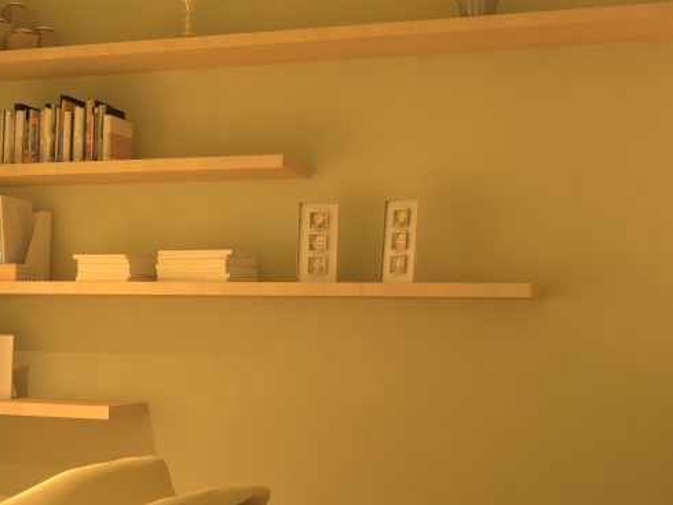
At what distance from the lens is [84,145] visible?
412cm

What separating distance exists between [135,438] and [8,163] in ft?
3.45

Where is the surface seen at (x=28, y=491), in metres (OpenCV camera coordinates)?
(-0.64, 0.50, 2.55)

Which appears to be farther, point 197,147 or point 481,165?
point 197,147

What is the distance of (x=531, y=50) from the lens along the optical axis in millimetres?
3933

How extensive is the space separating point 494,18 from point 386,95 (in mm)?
526

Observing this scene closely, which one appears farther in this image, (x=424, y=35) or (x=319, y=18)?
(x=319, y=18)

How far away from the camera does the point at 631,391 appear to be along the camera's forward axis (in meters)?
3.79

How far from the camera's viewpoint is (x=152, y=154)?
427 cm

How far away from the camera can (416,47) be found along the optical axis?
3917 millimetres

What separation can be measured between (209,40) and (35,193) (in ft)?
3.17

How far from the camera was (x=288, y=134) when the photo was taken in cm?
414

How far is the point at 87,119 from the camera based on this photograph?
4118 millimetres

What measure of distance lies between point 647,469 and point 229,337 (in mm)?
1378

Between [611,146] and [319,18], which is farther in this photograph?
[319,18]

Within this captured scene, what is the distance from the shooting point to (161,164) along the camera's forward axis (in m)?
3.93

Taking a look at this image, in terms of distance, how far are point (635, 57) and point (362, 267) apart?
108cm

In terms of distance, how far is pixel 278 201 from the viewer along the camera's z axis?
4133 mm

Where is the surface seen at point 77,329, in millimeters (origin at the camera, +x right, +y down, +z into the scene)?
(-918, 275, 4309)

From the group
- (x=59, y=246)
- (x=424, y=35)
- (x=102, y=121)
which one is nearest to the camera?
(x=424, y=35)

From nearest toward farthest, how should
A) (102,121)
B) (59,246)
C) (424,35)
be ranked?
(424,35) → (102,121) → (59,246)

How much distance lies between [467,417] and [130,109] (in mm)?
1582

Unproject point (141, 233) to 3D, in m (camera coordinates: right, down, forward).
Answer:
(-0.69, -0.07, 4.26)
